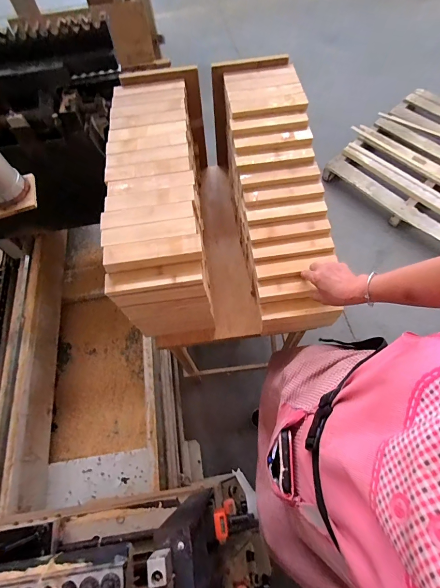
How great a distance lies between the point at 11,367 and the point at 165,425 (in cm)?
64.9

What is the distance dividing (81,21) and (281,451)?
1.18 m

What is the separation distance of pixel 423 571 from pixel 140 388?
1.33m

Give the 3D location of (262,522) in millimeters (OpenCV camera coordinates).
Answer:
(91, 491, 658)

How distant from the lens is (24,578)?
0.50 metres

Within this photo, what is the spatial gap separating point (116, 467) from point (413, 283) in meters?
1.24

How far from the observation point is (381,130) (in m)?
1.76

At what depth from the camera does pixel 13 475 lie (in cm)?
105.7

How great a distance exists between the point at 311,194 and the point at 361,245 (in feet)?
3.33

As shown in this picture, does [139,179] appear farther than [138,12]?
No

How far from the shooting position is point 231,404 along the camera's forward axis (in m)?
1.33

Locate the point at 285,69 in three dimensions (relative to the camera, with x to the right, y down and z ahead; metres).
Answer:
(0.160, -0.550, 0.752)

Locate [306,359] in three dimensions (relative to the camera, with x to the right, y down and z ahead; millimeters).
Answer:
(172, 129, 604)

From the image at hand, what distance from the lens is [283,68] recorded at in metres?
0.75

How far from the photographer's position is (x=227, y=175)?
1.01 meters

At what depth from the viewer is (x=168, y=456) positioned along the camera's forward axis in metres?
1.04

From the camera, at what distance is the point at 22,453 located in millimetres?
1108

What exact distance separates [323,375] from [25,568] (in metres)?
0.60

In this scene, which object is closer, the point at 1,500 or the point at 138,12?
the point at 1,500

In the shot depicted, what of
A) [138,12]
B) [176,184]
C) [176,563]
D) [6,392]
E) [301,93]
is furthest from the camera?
[138,12]

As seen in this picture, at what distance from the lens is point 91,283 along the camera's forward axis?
1.46 m

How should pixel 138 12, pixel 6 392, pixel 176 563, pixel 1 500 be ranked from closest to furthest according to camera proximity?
pixel 176 563 < pixel 1 500 < pixel 6 392 < pixel 138 12

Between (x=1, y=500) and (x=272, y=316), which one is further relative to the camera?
(x=1, y=500)
